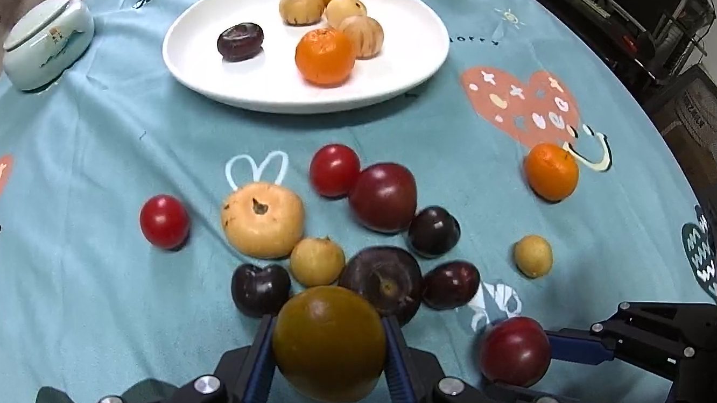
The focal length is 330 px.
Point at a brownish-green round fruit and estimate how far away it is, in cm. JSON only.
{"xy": [329, 342], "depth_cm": 9.5}
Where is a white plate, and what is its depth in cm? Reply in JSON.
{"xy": [199, 58], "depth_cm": 24.8}
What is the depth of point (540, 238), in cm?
17.5
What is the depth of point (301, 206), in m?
0.178
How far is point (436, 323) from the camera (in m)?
0.174
